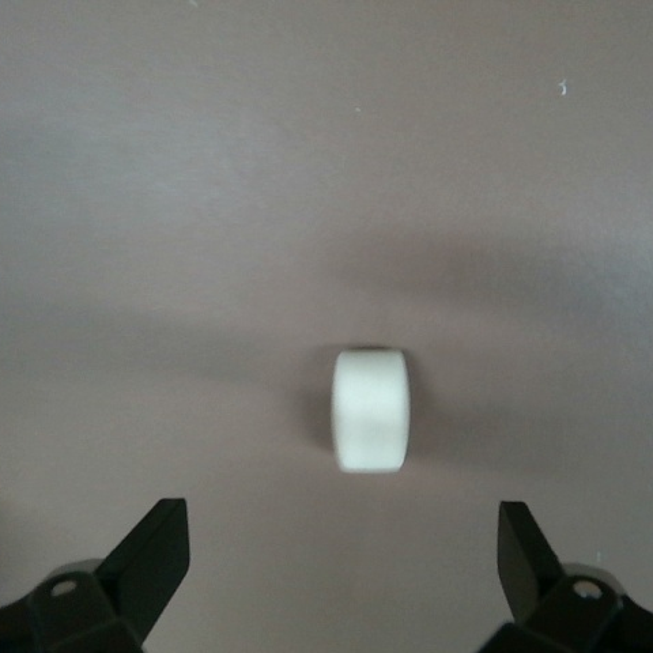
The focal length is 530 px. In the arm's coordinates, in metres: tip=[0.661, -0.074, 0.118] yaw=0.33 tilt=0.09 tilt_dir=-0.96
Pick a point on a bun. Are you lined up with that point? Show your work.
Bun: pixel (372, 410)
Where the gripper would land: (349, 431)
Gap right in the image ≈ 0.011 m
Gap up in the image ≈ 0.011 m
Image right, in the arm's axes = (cos(yaw), sin(yaw)) = (cos(0.33), sin(0.33)) = (0.946, 0.324)
Image up, in the arm's axes = (-sin(yaw), cos(yaw)) = (-0.324, 0.946)
Move = gap right × image right + gap up × image up = 0.011 × (0.946, 0.324) + 0.011 × (-0.324, 0.946) = (0.007, 0.014) m
Target = tip + move = (0.661, -0.074) + (0.007, 0.014) = (0.668, -0.060) m
Length of the move = √(0.007² + 0.014²) = 0.016 m
Lined up (within 0.02 m)? 0.016 < 0.02, so yes
